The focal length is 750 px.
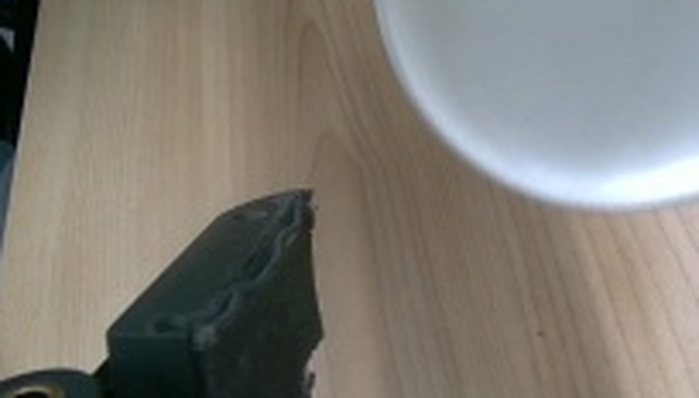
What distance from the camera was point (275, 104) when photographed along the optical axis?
11.46 inches

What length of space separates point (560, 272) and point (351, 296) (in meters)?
0.065

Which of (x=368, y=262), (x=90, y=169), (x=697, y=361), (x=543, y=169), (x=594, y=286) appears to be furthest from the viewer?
(x=90, y=169)

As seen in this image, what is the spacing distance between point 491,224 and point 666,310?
6.0cm

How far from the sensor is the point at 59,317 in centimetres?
27.3

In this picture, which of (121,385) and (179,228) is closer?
(121,385)

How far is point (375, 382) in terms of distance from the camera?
216 millimetres

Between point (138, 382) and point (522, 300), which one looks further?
point (522, 300)

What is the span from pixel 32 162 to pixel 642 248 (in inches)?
9.35

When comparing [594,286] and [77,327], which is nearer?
[594,286]

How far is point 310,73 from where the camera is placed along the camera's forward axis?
0.294m

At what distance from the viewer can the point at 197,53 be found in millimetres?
323

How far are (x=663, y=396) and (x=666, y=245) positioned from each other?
0.147ft

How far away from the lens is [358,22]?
0.984 feet

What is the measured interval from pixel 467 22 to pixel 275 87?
21.3cm

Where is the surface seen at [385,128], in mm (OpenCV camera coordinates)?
(14, -25, 265)

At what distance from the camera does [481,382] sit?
0.669 feet

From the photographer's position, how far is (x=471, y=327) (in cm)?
21.4

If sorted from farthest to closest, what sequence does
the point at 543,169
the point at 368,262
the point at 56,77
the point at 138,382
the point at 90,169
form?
the point at 56,77, the point at 90,169, the point at 368,262, the point at 543,169, the point at 138,382

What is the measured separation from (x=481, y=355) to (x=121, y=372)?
0.151m

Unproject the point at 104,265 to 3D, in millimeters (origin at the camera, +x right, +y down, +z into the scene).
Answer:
(-82, 23, 278)

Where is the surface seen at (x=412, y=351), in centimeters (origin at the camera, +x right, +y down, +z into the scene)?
(1.9, 4.4, 21.7)

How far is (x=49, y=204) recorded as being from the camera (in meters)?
0.305
